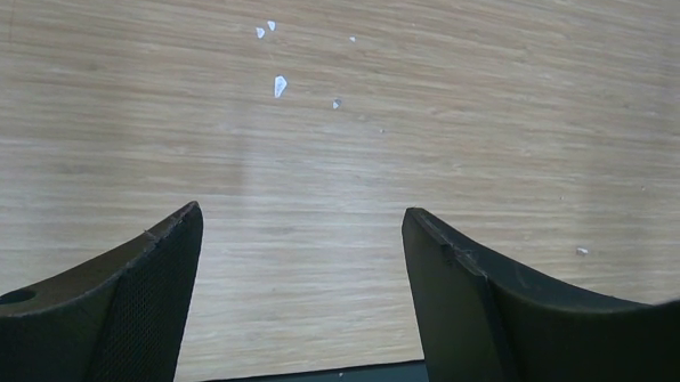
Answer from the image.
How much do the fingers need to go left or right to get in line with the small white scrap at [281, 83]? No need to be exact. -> 2 cm left.
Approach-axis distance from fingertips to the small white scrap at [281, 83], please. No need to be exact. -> 18 cm.
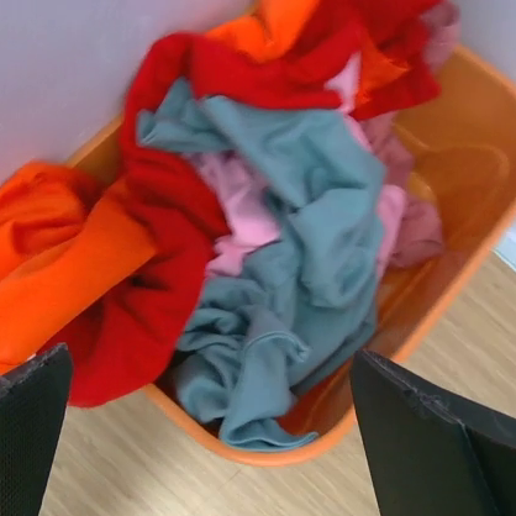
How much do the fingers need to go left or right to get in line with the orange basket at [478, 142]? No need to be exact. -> 23 cm right.
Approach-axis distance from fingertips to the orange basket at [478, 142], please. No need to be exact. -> 30 cm.
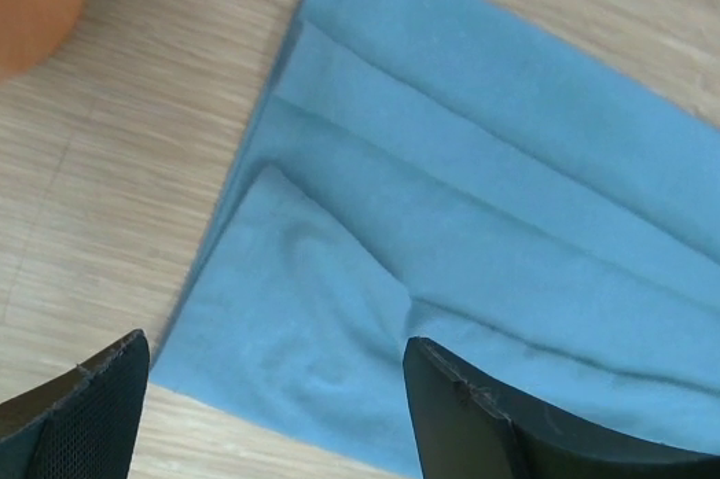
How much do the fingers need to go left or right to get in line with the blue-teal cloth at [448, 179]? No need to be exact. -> 9 cm right.
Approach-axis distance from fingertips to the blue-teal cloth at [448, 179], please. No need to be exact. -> 15 cm.
